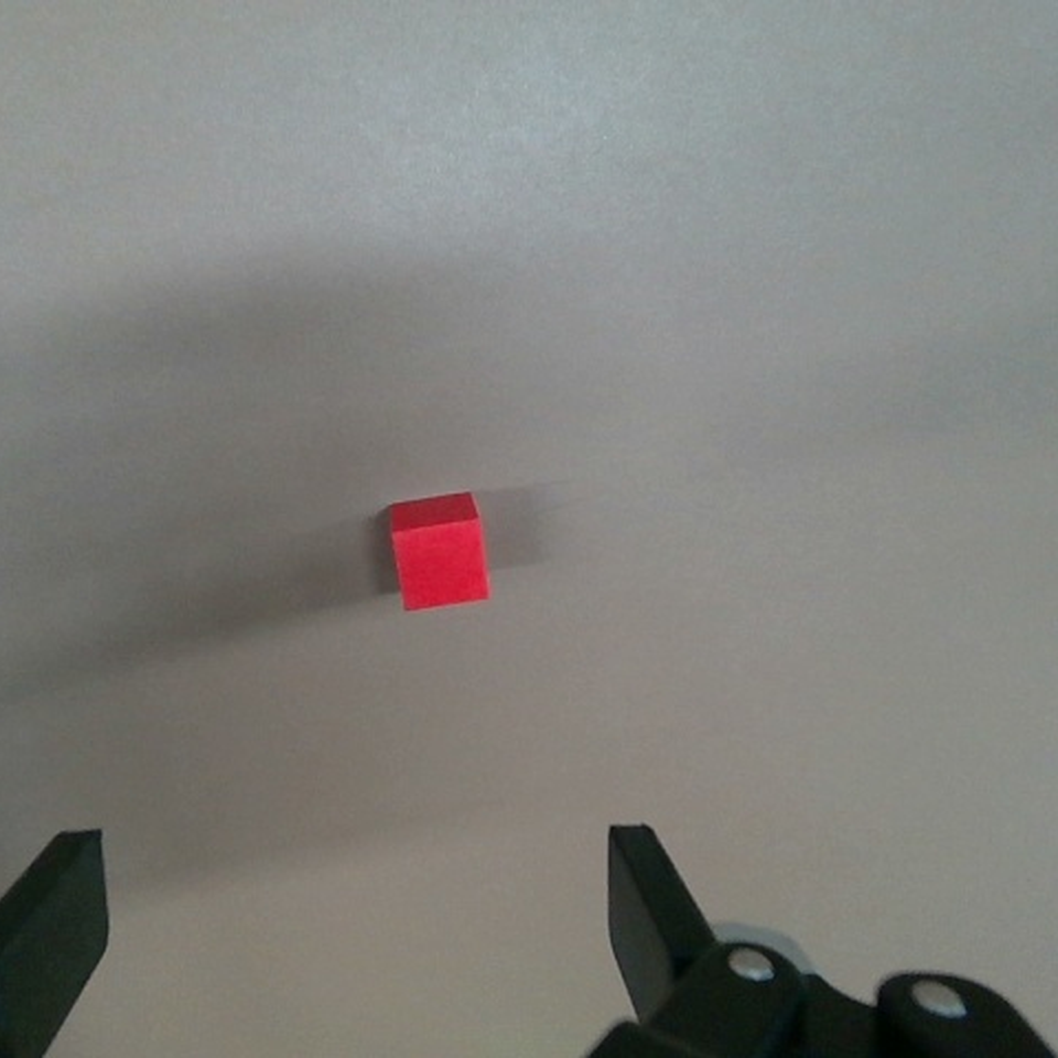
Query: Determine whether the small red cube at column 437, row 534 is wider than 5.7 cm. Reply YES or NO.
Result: NO.
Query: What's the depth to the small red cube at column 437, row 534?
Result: 33.4 cm.
